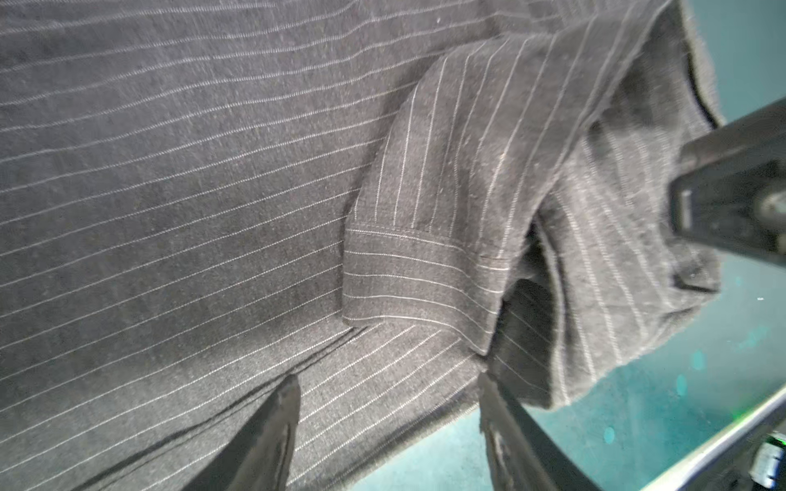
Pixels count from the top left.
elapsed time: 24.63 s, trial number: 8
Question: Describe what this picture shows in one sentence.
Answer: A dark grey garment with thin white stripes lies partly folded on a teal surface, with dark gripper parts at the edges of the view.

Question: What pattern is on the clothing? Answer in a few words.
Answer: Thin white pinstripes

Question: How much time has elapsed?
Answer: The elapsed time is 24.63 seconds.

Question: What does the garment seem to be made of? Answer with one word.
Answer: Fabric

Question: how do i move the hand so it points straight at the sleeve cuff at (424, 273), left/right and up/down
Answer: Jog 2 cm right and 0 cm up.

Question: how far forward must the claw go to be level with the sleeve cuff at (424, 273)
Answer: 7 cm in the pointing direction.

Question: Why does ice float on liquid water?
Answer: Ice floats because it is less dense than liquid water.

